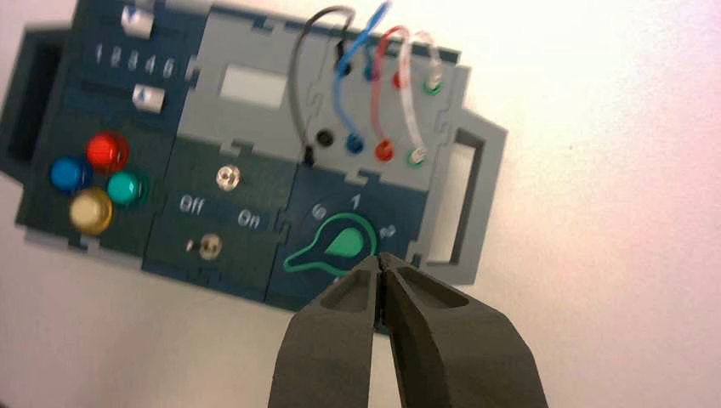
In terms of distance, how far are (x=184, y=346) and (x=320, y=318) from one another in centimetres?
33.9

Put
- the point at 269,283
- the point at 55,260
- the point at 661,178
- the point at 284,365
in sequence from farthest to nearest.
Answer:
the point at 55,260
the point at 661,178
the point at 269,283
the point at 284,365

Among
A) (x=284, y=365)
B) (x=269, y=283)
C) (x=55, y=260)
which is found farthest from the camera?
(x=55, y=260)

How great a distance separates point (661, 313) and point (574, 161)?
15.9 cm

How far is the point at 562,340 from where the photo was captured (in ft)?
1.097

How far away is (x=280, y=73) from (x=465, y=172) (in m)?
0.192

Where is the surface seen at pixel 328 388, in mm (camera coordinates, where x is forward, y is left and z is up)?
(69, 6, -36)

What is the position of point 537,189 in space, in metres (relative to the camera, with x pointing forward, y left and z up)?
(0.343, -0.170, 0.012)

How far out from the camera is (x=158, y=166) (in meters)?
0.278

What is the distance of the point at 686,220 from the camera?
0.333 metres

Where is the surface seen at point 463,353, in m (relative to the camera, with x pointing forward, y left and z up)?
(0.072, -0.021, -0.030)

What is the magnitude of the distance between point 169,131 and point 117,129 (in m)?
0.042

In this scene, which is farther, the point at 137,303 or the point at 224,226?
the point at 137,303

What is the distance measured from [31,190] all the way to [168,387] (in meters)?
0.217

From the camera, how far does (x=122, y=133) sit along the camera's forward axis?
0.281 m

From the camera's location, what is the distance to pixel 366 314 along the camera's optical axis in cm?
8.7

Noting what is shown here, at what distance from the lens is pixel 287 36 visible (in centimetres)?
27.9

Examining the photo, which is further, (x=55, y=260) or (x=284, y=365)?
(x=55, y=260)

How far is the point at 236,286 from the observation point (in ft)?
0.885

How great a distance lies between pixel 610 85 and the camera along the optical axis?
13.54 inches

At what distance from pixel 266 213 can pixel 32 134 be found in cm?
21.6

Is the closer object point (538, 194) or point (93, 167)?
point (93, 167)

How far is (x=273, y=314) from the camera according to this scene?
0.352 meters
